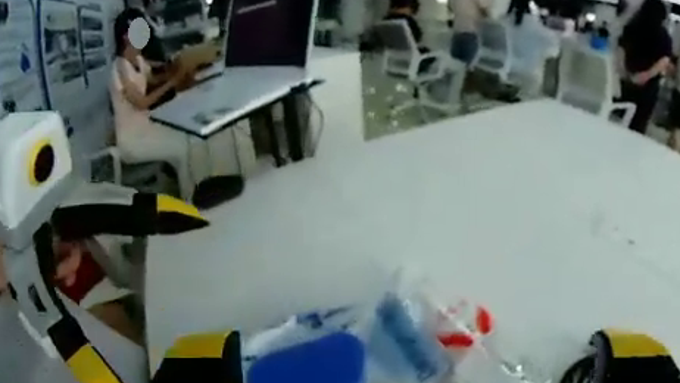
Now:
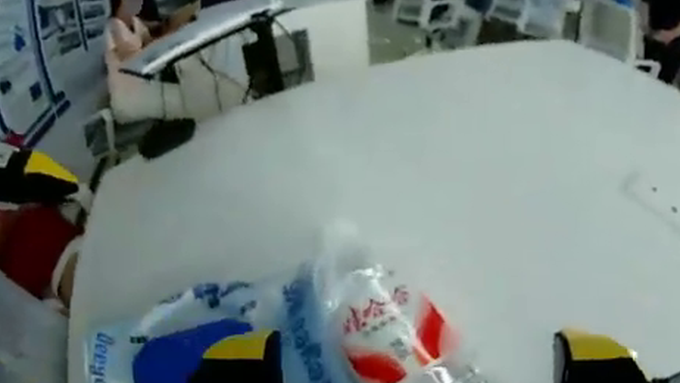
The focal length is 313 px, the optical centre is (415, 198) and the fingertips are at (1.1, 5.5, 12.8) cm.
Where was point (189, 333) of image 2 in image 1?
[297, 350]
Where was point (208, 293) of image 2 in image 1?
[310, 318]
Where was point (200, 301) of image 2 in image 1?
[303, 324]
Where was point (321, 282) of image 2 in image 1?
[405, 303]
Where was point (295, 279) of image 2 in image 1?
[383, 302]
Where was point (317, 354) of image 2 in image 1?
[411, 345]
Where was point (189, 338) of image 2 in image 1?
[299, 353]
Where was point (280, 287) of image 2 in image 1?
[373, 309]
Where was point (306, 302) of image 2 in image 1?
[397, 316]
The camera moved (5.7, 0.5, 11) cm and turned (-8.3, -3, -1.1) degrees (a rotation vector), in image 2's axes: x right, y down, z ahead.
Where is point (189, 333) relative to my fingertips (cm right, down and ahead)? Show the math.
Same point in image 1: (297, 350)
Lens distortion: too large to triangulate
Estimated depth ~ 14.9 cm
Right of the camera ~ -14.7 cm
Down from the camera ~ 8.7 cm
Offset = (right, down, depth) - fingertips = (-14.7, 8.7, 14.9) - (1.1, 5.5, 12.8) = (-15.8, 3.2, 2.1) cm
Would closing now pinch that exact spot? no
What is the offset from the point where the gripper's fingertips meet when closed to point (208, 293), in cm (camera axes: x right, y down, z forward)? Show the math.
Same point in image 1: (310, 318)
Lens distortion: too large to triangulate
Estimated depth ~ 17.5 cm
Right of the camera ~ -14.4 cm
Down from the camera ~ 6.6 cm
Offset = (right, down, depth) - fingertips = (-14.4, 6.6, 17.5) - (1.1, 5.5, 12.8) = (-15.5, 1.1, 4.7) cm
Would closing now pinch that exact spot? no
